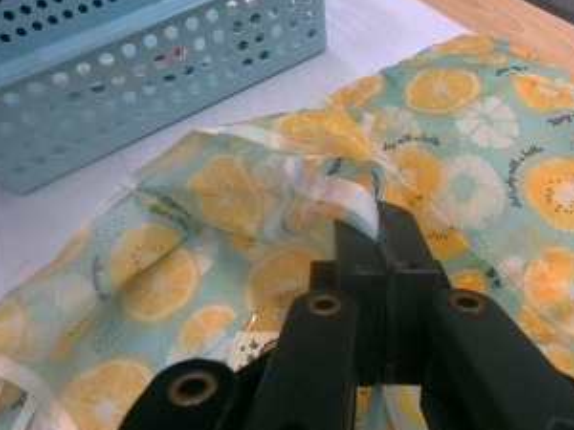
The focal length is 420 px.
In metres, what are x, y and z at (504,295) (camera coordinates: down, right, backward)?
(0.042, 0.113, -0.205)

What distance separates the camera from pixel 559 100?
9.78 inches

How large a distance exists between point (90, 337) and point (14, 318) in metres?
0.037

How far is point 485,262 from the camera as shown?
0.213 metres

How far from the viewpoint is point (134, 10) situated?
44.6 centimetres

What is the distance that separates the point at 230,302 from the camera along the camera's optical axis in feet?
0.777

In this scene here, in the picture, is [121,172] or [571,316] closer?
[571,316]

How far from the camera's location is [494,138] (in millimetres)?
240

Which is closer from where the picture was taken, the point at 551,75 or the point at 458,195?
the point at 458,195

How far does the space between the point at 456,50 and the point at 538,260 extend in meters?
0.180

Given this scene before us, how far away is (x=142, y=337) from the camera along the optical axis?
23.5cm

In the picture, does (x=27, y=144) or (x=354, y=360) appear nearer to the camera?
(x=354, y=360)

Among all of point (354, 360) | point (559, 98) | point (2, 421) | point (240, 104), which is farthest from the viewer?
point (240, 104)

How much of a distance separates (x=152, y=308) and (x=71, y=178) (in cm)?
13.9

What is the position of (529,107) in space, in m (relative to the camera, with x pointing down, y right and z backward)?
(-0.068, 0.154, -0.248)

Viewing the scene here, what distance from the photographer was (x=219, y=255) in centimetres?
25.5

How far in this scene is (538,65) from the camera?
0.905ft

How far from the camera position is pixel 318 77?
1.111 ft

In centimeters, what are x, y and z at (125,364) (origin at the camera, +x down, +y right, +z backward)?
(7.8, -8.4, -22.8)

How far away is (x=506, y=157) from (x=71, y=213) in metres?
0.287

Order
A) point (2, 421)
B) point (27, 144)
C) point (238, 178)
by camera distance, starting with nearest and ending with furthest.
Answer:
point (238, 178) < point (2, 421) < point (27, 144)

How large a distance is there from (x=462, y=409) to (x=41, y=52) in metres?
0.490

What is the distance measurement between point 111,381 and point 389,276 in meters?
0.195
